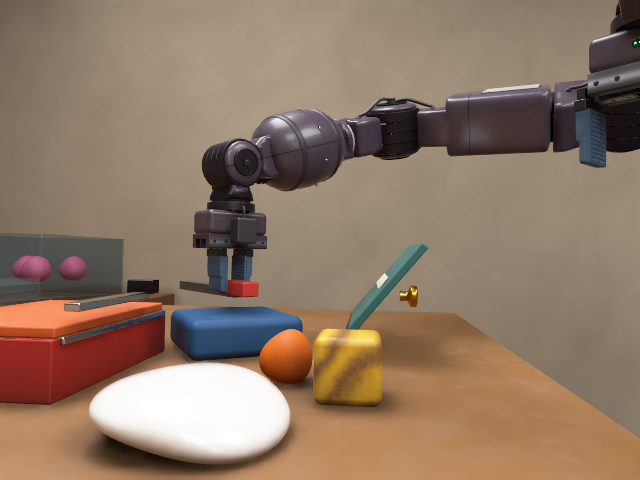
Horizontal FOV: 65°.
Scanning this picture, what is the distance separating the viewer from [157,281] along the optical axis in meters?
0.59

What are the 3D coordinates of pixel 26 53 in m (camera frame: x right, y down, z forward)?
(-1.271, -0.807, 2.162)

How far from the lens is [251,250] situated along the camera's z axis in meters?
0.73

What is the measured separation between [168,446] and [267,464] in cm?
6.2

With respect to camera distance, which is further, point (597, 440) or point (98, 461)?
point (597, 440)

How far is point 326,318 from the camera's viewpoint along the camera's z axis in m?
1.03

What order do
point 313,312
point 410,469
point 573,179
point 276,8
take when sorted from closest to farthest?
point 410,469
point 313,312
point 573,179
point 276,8

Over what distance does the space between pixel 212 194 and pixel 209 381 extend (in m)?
0.42

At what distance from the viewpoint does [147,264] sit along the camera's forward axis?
6.827ft

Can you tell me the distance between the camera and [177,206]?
2076mm

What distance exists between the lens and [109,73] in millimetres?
2123

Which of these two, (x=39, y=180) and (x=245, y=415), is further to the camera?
(x=39, y=180)

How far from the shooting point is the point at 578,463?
322 mm

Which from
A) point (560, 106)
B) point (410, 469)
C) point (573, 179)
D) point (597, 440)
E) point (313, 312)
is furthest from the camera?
point (573, 179)

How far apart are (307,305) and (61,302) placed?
1.41 m

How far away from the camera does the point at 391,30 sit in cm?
201.1

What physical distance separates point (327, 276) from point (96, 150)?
3.661ft

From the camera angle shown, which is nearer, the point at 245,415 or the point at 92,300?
the point at 245,415

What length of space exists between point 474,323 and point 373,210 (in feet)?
1.94

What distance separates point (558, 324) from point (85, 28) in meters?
2.29

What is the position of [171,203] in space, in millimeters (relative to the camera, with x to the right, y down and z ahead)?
(-618, -152, 2079)

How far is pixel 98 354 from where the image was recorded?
499 millimetres

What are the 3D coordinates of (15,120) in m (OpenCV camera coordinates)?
(-1.316, -0.516, 2.158)
